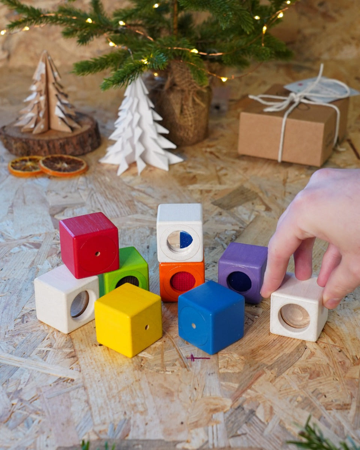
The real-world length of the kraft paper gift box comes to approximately 5.1 inches.
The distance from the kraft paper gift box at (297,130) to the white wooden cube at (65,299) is 16.0 inches.
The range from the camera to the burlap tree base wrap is 42.8 inches.
